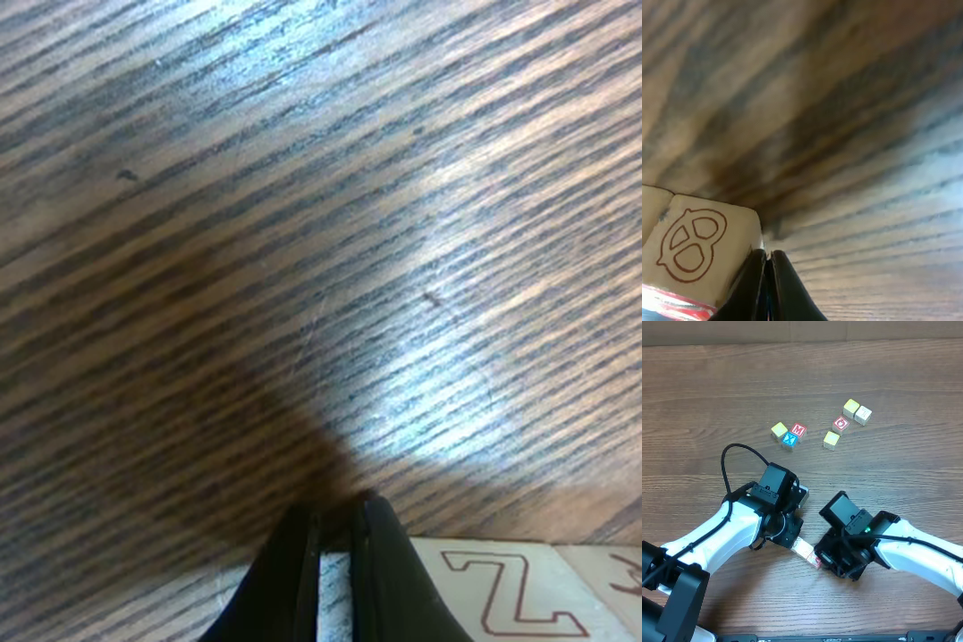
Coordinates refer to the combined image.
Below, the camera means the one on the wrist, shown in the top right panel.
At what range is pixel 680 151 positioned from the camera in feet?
0.260

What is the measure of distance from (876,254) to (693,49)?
80 millimetres

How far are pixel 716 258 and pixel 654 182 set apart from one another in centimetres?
3.6

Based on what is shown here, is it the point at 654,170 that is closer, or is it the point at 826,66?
the point at 826,66

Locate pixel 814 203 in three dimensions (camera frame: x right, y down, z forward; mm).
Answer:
(3, 12, 84)

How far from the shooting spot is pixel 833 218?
3.41 inches

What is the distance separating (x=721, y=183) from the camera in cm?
8.6

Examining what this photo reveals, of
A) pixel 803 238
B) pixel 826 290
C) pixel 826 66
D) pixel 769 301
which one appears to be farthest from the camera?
pixel 826 290

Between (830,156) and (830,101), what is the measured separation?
0.050 ft

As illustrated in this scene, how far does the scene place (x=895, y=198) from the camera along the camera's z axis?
0.247 feet

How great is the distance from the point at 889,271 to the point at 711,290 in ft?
0.196

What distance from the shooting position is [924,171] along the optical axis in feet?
0.222

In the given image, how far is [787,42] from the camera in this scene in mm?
52

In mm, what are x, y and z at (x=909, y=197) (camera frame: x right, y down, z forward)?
(26, 9, 74)

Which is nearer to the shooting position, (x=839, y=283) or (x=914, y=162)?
(x=914, y=162)

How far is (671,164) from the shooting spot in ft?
0.278

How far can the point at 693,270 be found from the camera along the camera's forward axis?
0.079 meters
